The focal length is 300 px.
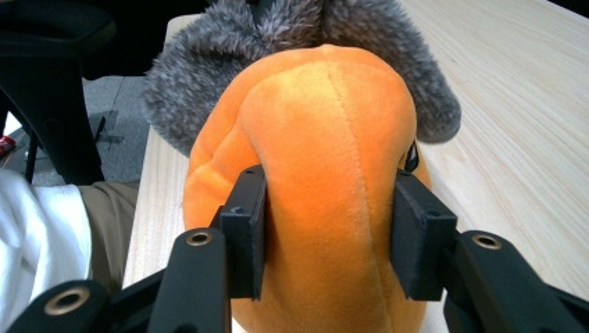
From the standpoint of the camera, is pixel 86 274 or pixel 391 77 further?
pixel 86 274

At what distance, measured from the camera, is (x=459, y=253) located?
0.064 meters

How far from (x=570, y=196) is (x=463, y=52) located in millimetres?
227

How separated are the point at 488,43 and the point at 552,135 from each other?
18.2cm

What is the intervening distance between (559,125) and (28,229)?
490mm

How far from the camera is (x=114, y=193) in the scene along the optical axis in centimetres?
33.2

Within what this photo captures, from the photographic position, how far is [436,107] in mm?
132

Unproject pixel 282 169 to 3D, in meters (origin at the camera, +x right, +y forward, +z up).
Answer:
(-0.003, 0.082, -0.001)

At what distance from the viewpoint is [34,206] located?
0.287 meters

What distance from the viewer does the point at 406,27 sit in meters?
0.121

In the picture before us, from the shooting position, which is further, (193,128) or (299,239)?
(193,128)

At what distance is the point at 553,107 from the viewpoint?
29.6 centimetres

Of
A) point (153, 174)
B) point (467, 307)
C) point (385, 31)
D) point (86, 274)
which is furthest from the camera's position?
point (86, 274)

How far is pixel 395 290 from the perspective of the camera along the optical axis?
0.268 feet

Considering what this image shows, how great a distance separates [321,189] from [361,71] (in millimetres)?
37

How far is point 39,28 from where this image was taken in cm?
30.6

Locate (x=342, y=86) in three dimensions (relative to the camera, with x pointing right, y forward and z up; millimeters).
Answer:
(13, 85, 22)
